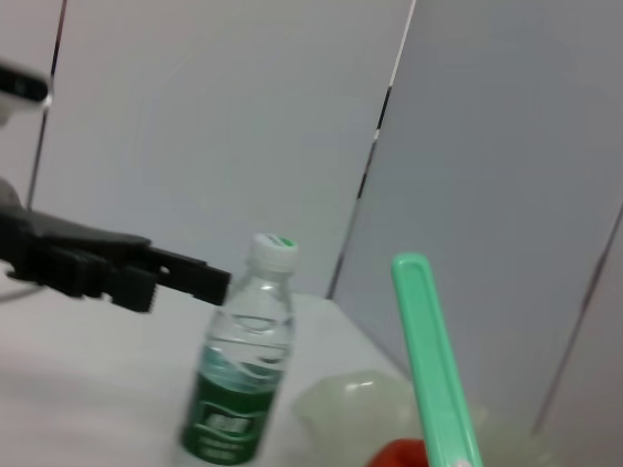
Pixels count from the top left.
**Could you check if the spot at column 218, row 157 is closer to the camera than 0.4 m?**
no

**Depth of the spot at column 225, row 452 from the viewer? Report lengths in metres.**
It's about 0.441 m away.

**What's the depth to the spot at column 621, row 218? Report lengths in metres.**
About 0.537 m from the camera.

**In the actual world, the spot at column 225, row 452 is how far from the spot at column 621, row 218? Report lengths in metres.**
Straight line: 0.352 m.

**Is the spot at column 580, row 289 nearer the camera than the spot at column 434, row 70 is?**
yes

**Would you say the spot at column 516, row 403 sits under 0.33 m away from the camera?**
no

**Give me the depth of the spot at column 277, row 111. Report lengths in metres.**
Close to 0.835 m.

